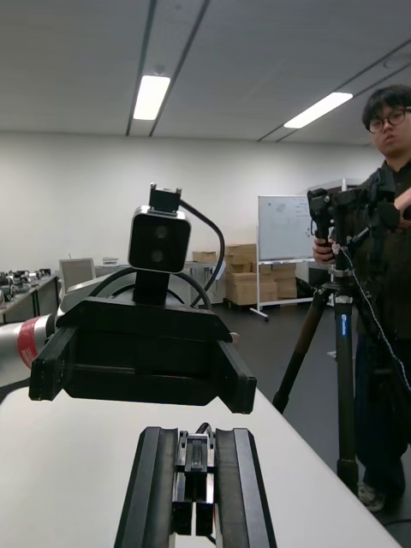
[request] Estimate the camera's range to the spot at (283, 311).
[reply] 5274 mm
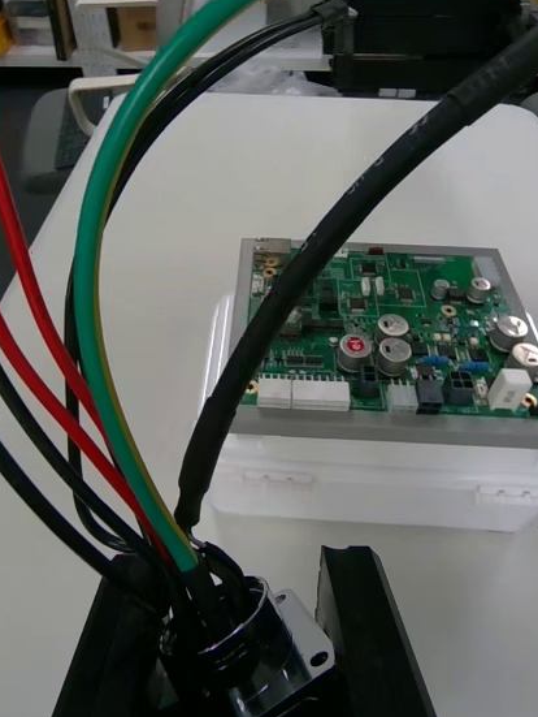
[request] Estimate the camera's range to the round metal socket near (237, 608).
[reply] 89 mm
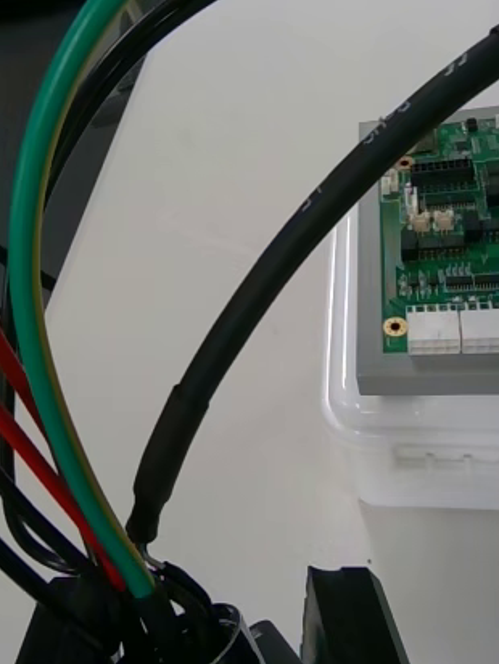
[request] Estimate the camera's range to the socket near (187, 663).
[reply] 87 mm
